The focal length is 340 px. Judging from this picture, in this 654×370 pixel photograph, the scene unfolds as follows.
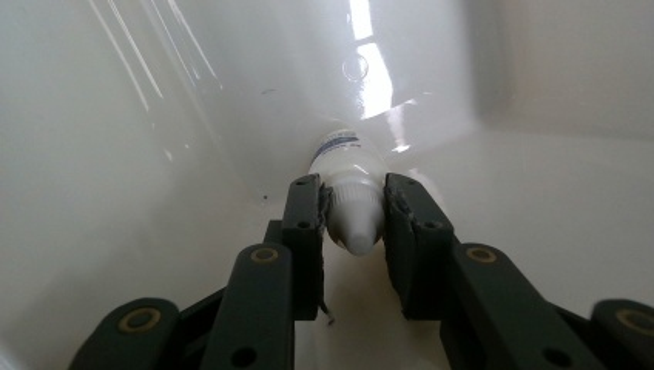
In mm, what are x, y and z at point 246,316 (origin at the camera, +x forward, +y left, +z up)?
(55, 13, -22)

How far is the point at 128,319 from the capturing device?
58mm

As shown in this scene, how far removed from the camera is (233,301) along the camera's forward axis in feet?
0.193

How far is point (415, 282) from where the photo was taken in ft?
0.264

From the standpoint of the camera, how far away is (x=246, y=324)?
54 millimetres

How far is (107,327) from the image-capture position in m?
0.055

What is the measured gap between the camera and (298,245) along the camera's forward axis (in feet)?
0.262

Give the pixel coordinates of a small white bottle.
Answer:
[350,195]

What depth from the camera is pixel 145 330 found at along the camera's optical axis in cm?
5.5

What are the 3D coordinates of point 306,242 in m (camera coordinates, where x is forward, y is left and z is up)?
(0.080, 0.005, -0.014)

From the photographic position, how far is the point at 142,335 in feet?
0.177
